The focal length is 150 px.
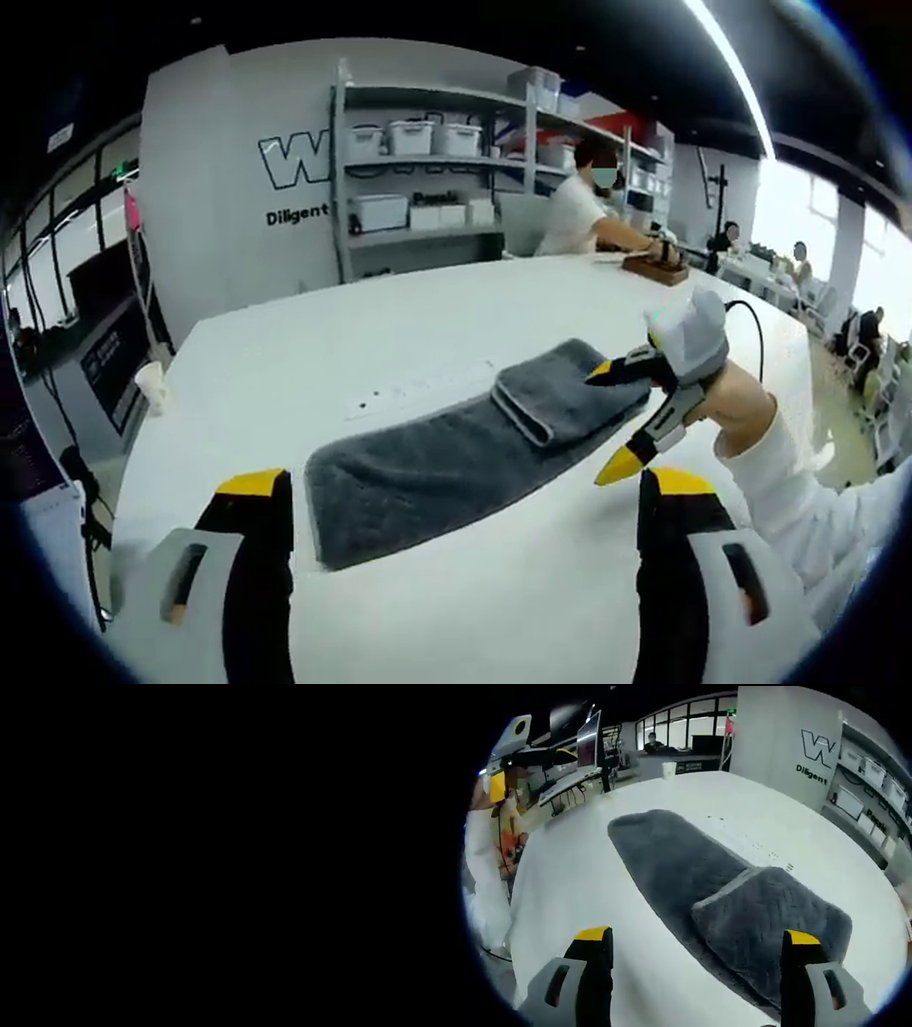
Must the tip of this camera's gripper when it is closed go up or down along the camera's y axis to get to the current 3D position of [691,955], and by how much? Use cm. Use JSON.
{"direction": "down", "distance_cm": 5.2}

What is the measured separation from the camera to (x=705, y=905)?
0.163 metres

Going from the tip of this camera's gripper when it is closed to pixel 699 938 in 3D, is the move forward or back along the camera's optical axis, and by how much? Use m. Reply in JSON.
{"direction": "forward", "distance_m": 0.034}

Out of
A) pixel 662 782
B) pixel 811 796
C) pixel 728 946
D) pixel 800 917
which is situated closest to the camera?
pixel 728 946

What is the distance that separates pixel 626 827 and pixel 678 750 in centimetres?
282.4

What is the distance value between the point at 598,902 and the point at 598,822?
10.58 inches

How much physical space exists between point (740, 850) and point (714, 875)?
0.328 ft

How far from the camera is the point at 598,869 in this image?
0.771ft

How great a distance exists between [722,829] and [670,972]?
29.8cm

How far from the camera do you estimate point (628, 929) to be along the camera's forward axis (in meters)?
0.169

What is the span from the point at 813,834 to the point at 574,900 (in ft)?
2.139

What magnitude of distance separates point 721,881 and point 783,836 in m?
0.252

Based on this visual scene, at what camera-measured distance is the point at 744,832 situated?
13.19 inches

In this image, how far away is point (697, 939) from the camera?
161 millimetres

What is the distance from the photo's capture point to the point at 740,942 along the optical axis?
13.9cm

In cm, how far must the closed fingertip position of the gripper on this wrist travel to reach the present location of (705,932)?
2.6

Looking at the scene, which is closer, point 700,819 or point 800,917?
point 800,917

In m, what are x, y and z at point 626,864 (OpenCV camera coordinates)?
(-0.116, 0.002, 0.244)

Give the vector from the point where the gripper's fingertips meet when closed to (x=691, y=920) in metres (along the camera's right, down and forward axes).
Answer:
(-0.013, 0.014, 0.049)

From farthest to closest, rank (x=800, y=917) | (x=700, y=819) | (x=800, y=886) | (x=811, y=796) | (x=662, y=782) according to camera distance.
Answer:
(x=811, y=796)
(x=662, y=782)
(x=700, y=819)
(x=800, y=886)
(x=800, y=917)

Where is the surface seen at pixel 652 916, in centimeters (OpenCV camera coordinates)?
(-5.3, 7.0, 18.6)

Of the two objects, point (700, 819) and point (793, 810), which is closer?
point (700, 819)

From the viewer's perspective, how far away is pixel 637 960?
0.142 m

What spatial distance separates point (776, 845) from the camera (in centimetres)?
31.0

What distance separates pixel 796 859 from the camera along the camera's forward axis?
0.281 metres

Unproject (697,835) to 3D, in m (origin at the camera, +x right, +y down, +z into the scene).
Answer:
(0.008, -0.054, 0.291)

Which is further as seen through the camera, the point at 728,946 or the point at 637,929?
the point at 637,929
